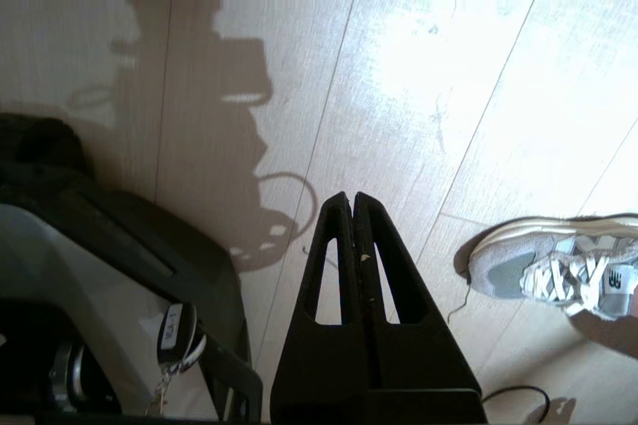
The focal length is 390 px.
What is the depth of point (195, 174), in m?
0.566
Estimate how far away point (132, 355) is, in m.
0.363
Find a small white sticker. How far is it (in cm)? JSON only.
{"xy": [174, 311], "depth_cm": 34.8}
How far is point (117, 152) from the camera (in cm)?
54.1
